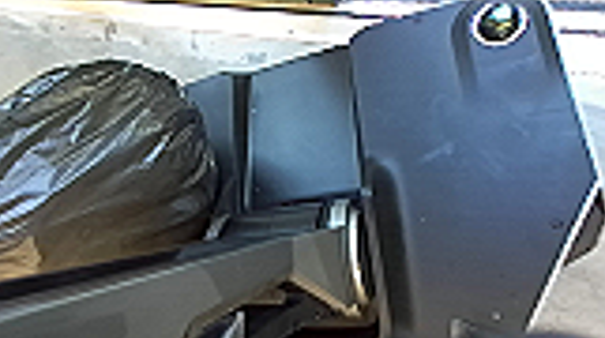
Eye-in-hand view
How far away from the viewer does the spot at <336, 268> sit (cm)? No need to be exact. I'd say 31 centimetres.
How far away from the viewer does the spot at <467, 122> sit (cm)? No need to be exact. I'd say 39 centimetres.
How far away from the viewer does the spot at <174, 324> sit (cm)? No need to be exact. I'd say 14 centimetres.
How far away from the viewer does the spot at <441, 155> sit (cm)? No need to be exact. I'd say 40 centimetres.
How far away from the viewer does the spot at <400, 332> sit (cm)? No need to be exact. I'd say 37 centimetres.
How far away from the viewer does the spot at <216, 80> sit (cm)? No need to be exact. I'd say 56 centimetres.
